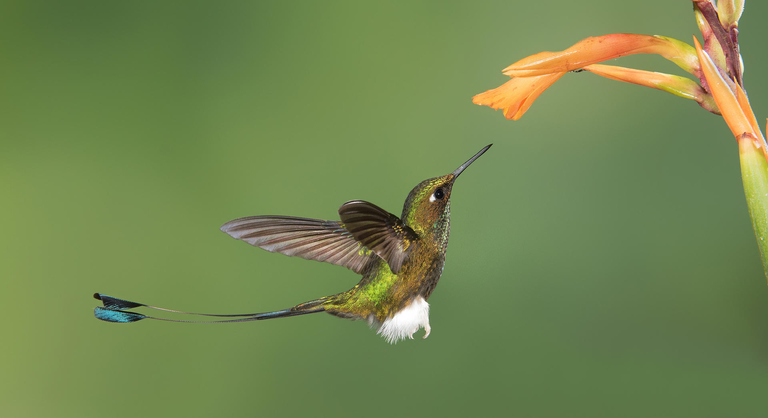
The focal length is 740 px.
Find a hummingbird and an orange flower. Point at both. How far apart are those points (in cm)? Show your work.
Hummingbird: at (355, 248), depth ≈ 22.2 cm
Orange flower: at (585, 58), depth ≈ 16.5 cm
Gap across the image ≈ 7.0 cm
Depth gap = 22.2 - 16.5 = 5.7 cm
Distance = √(gap across the image² + depth gap²) = √(7.0² + 5.7²) = 9.0 cm
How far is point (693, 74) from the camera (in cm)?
16.4
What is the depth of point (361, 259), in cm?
22.8
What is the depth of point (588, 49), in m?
0.165
